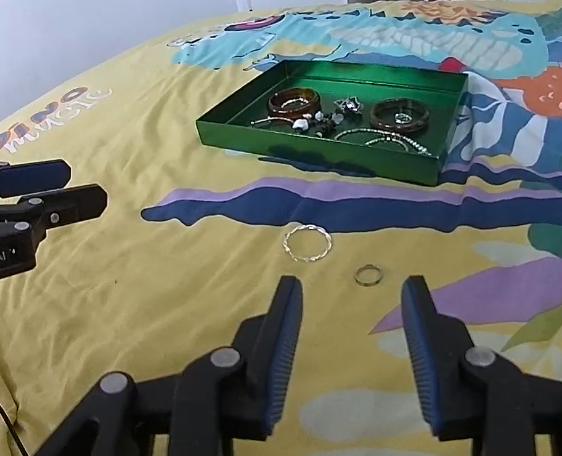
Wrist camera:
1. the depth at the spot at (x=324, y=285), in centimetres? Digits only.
28.1
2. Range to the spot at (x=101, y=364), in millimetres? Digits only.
264
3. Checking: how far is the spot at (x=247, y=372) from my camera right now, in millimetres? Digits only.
82
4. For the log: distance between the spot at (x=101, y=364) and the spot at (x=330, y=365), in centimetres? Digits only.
18.0
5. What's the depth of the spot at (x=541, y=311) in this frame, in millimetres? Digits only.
205
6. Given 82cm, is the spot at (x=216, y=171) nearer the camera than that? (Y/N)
Y.
